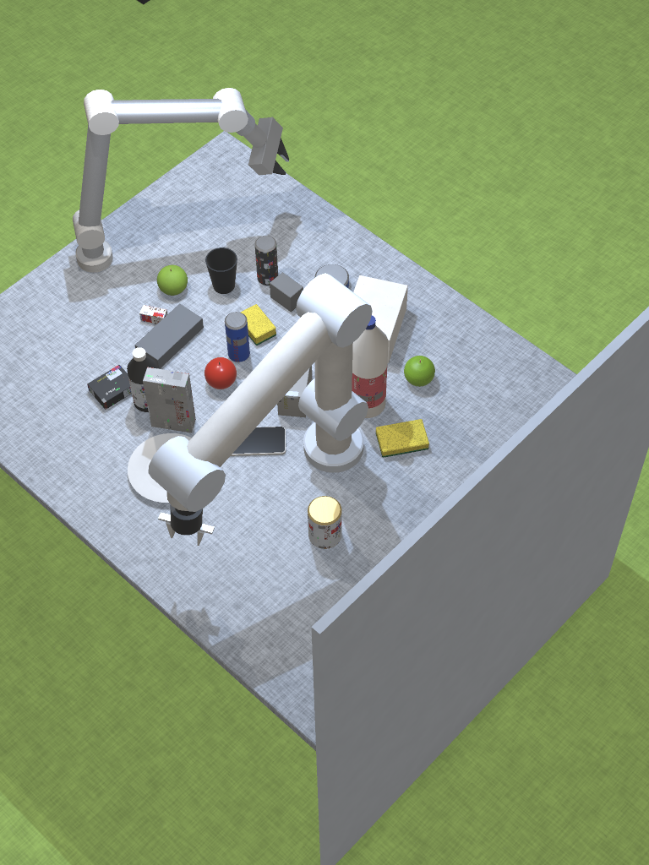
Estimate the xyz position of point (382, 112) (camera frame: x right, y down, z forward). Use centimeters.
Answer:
(19.8, -109.7, 503.8)

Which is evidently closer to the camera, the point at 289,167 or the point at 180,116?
the point at 180,116

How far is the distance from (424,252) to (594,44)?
1164 millimetres

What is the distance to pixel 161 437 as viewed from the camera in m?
3.38

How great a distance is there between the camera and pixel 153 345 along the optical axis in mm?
3503

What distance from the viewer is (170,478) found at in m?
2.89

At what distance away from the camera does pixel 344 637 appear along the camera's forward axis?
8.536 feet

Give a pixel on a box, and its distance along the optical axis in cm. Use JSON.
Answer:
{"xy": [171, 334], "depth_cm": 352.2}

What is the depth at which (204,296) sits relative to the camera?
363.6 centimetres

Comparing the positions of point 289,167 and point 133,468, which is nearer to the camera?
point 133,468

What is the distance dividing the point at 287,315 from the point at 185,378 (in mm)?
429

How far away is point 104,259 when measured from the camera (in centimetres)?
366.2

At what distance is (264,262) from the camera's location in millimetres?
3577

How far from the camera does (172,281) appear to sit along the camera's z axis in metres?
3.59

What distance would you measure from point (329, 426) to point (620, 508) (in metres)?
0.88

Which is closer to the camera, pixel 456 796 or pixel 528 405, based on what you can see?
pixel 528 405

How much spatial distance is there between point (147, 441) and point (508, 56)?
98.25 inches

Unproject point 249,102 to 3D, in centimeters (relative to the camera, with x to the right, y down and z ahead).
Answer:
(-25.8, -113.9, 507.2)
